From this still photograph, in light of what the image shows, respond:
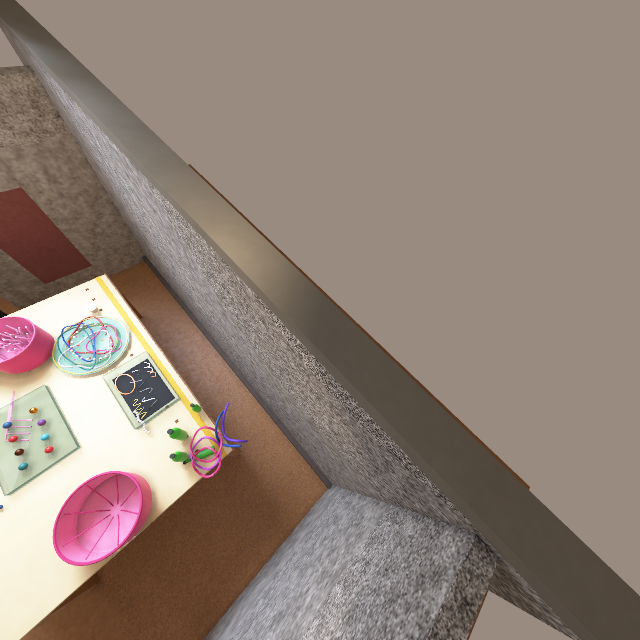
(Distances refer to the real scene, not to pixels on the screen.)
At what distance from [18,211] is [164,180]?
2.374 meters

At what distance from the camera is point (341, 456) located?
1490mm

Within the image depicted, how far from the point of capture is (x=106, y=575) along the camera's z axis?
1988 mm

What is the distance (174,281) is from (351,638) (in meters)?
2.876

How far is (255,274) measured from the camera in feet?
3.035

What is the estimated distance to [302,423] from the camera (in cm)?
182.4

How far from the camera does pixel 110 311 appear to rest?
2283 mm

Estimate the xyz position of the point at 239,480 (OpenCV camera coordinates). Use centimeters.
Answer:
(-77.8, 155.0, 243.1)

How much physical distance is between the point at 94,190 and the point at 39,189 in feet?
1.296

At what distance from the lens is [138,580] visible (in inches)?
78.85

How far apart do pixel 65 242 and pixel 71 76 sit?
76.14 inches

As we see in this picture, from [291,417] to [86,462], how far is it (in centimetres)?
142.3

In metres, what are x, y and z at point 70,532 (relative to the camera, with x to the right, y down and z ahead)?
(-1.498, 1.276, 1.511)

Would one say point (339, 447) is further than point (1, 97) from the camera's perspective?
No

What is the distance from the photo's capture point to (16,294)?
8.842ft

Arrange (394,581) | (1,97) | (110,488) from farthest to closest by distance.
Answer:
1. (1,97)
2. (110,488)
3. (394,581)

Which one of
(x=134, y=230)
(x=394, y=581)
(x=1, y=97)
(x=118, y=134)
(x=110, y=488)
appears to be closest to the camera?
(x=394, y=581)

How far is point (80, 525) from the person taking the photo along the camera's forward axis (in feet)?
5.152

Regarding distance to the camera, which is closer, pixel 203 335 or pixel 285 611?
pixel 285 611

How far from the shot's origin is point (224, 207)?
3.514 feet

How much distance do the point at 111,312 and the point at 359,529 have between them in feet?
8.482

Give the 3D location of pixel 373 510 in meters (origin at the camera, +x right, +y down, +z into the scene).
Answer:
(0.292, 1.040, 1.373)

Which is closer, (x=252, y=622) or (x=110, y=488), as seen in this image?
(x=252, y=622)
